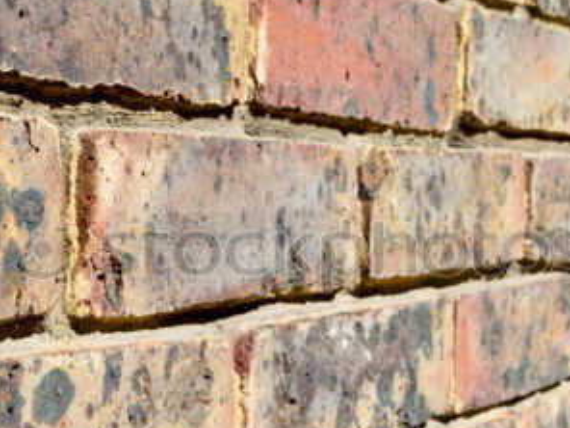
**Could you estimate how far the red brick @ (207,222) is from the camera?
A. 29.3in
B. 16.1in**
A

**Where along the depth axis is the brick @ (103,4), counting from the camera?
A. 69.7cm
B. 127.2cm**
A

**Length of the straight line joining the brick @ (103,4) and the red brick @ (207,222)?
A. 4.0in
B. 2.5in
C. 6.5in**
A

